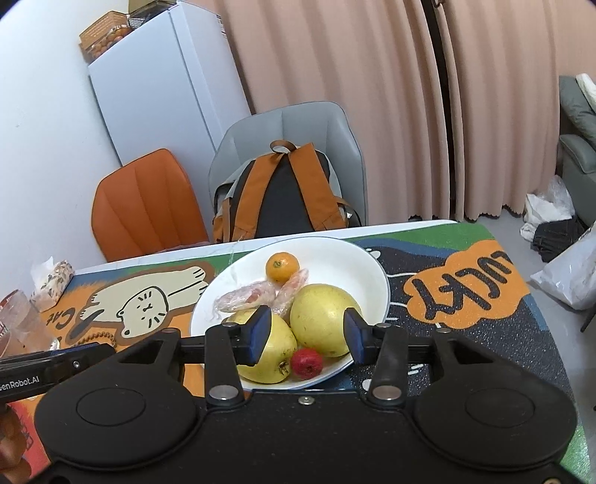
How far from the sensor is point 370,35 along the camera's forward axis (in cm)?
100.9

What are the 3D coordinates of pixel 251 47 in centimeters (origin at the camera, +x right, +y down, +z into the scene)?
(-27.1, -98.3, 110.2)

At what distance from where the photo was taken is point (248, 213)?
2.167ft

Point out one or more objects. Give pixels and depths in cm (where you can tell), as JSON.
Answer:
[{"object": "white fridge", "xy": [164, 89], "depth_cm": 83.4}, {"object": "grey chair", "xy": [298, 138], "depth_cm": 73.1}, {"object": "table mat", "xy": [466, 294], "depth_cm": 25.8}, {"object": "clear cup", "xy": [19, 324]}, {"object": "orange chair", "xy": [145, 205], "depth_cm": 97.8}, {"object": "desk", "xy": [466, 227], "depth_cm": 34.7}]

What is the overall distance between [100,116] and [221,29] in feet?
2.288

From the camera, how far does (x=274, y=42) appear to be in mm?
1093

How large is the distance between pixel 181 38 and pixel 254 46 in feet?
1.613

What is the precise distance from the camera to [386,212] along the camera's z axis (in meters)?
1.532

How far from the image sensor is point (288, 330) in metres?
0.219

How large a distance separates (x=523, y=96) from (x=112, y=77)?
199.8 centimetres

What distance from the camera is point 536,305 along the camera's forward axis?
21.0cm

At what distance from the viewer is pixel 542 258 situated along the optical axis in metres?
1.073

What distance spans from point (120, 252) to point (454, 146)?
165.6 cm

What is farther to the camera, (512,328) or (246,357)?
(512,328)

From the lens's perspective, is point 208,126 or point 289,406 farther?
point 208,126

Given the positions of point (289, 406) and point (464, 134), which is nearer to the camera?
point (289, 406)

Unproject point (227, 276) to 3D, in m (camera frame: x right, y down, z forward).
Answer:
(-0.096, 0.037, 0.329)

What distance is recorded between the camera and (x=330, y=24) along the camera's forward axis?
0.991m
